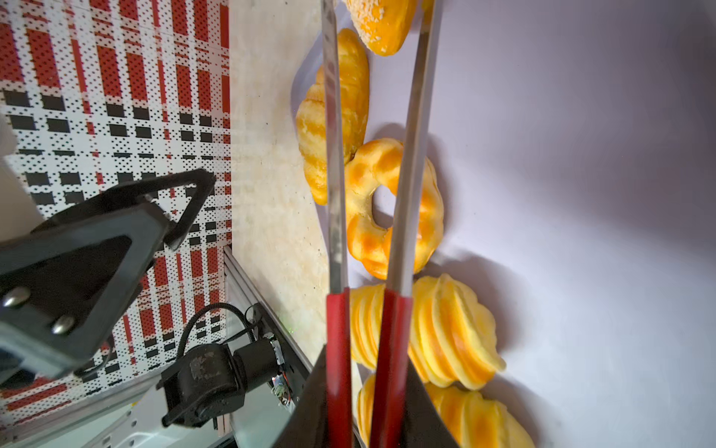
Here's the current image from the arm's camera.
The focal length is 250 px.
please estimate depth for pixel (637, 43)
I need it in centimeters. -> 10.6 cm
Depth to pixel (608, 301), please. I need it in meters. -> 0.122 m
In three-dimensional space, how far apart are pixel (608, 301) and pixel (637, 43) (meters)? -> 0.109 m
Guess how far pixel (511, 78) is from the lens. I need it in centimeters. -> 14.0 cm
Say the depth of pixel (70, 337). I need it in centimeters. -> 12.6 cm
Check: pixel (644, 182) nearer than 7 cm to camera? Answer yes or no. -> No
